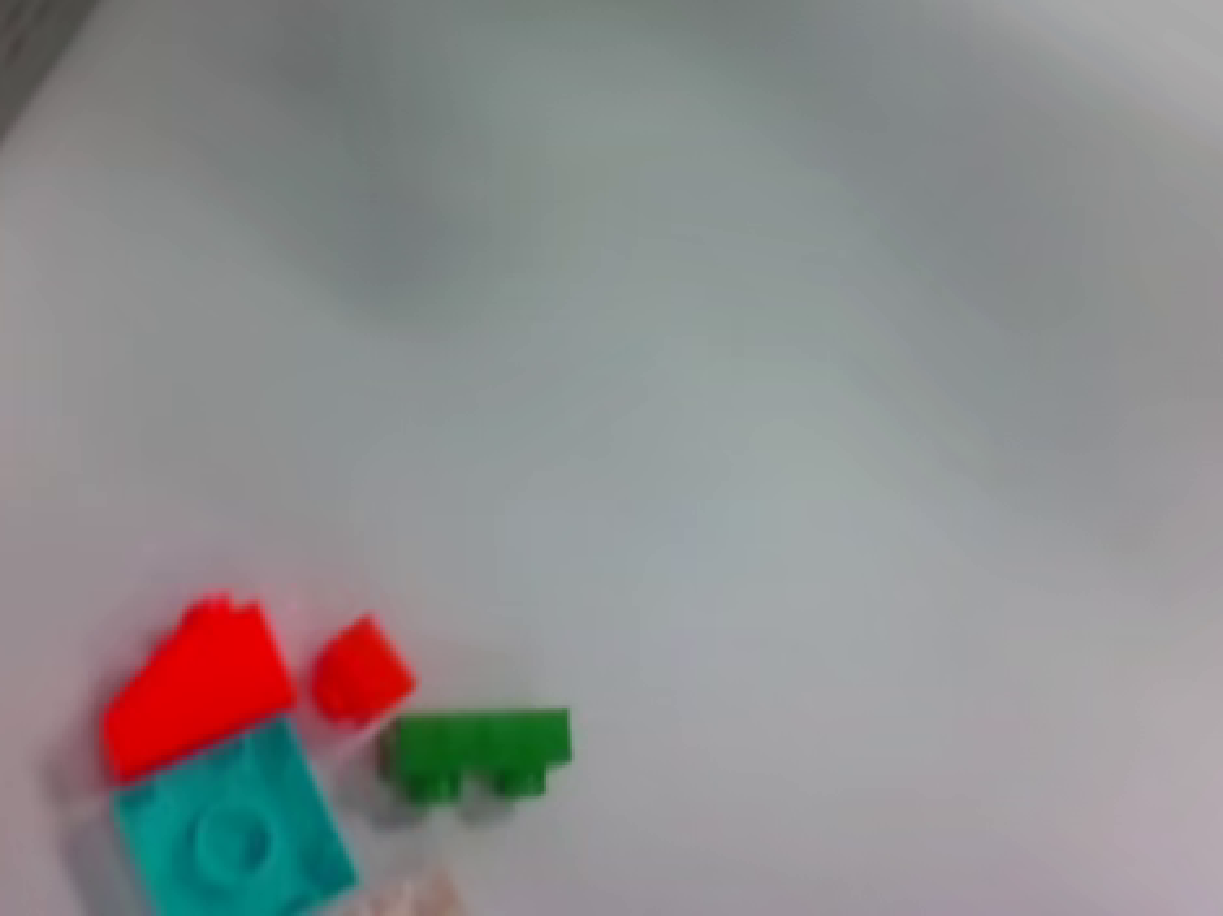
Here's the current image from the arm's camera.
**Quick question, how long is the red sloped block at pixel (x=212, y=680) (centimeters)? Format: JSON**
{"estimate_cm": 3.1}

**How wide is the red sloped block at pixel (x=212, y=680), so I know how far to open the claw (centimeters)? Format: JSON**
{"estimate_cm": 1.9}

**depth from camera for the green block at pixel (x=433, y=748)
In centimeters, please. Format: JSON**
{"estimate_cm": 27.6}

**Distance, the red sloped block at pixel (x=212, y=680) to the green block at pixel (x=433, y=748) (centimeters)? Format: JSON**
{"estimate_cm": 4.0}

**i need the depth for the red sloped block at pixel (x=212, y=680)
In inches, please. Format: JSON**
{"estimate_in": 10.7}

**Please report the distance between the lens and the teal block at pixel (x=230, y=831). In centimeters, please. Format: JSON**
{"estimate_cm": 26.5}

